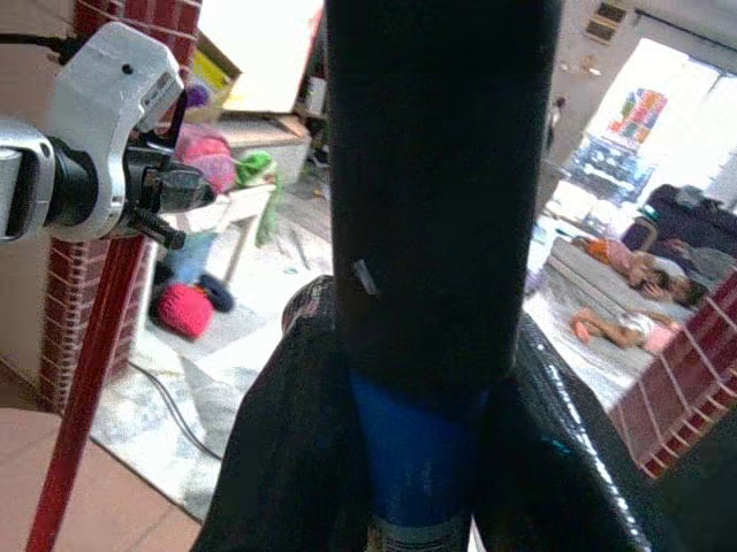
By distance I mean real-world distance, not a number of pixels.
[INFO] line length the spot at (43, 352) to the spot at (60, 501): 68.5 centimeters
[INFO] the spot at (83, 442) depth value: 36.0 centimeters
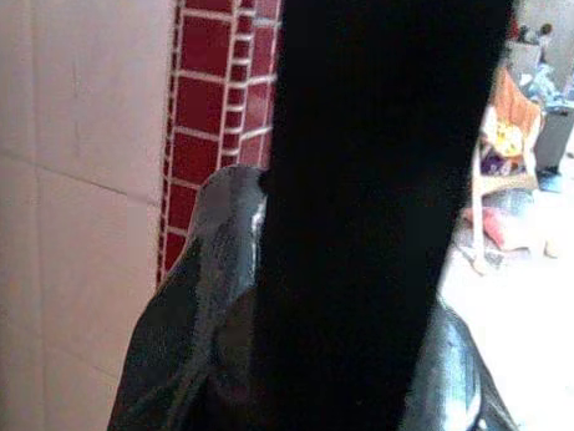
[INFO] line length the spot at (156, 253) to the spot at (29, 117): 21.2 centimeters
[INFO] the spot at (188, 21) depth value: 40.6 centimeters
